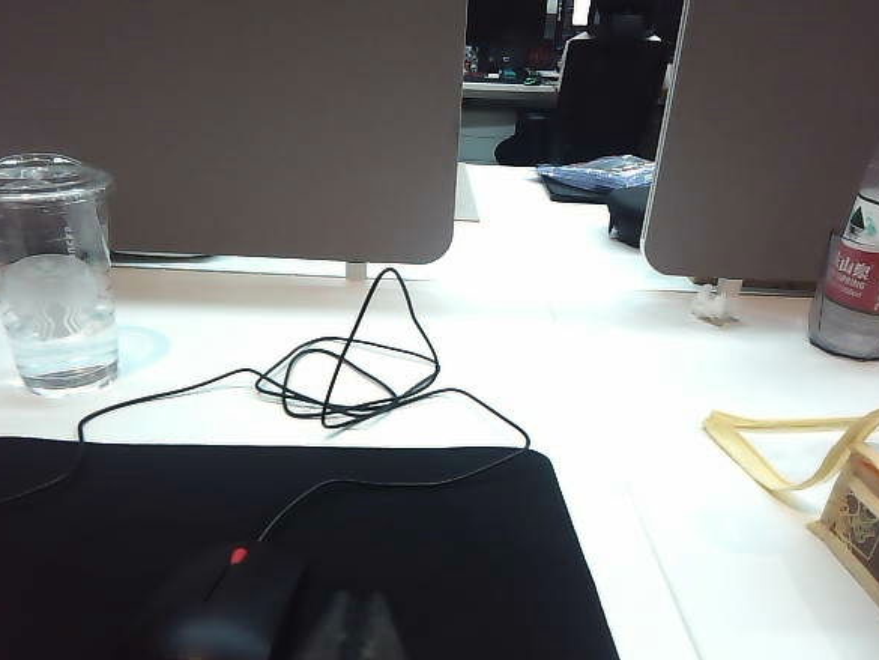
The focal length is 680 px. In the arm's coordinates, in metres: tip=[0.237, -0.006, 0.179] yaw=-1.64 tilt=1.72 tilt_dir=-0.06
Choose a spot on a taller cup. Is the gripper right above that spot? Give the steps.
Taller cup: pixel (35, 209)
Going straight down, the gripper lands: below the image
Offset right in the image ≈ -0.234 m
Offset up in the image ≈ 0.341 m
Image right, in the arm's axes = (cos(yaw), sin(yaw)) = (cos(-1.64), sin(-1.64)) = (-0.069, -0.998)
Image up, in the arm's axes = (-sin(yaw), cos(yaw)) = (0.998, -0.069)
Move = offset right × image right + offset up × image up = -0.234 × (-0.069, -0.998) + 0.341 × (0.998, -0.069) = (0.356, 0.210) m
Target = tip + move = (0.237, -0.006) + (0.356, 0.210) = (0.593, 0.204) m
Distance to move = √(0.356² + 0.210²) = 0.413 m
Lined up (within 0.02 m)? 0.413 ≥ 0.02, so no
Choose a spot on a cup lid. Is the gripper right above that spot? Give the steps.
Cup lid: pixel (32, 176)
Going straight down, the gripper lands: below the image
Offset right in the image ≈ -0.249 m
Offset up in the image ≈ 0.371 m
Image right, in the arm's axes = (cos(yaw), sin(yaw)) = (cos(-1.64), sin(-1.64)) = (-0.069, -0.998)
Image up, in the arm's axes = (-sin(yaw), cos(yaw)) = (0.998, -0.069)
Move = offset right × image right + offset up × image up = -0.249 × (-0.069, -0.998) + 0.371 × (0.998, -0.069) = (0.387, 0.223) m
Target = tip + move = (0.237, -0.006) + (0.387, 0.223) = (0.624, 0.217) m
Distance to move = √(0.387² + 0.223²) = 0.447 m
Lined up (within 0.02 m)? 0.447 ≥ 0.02, so no
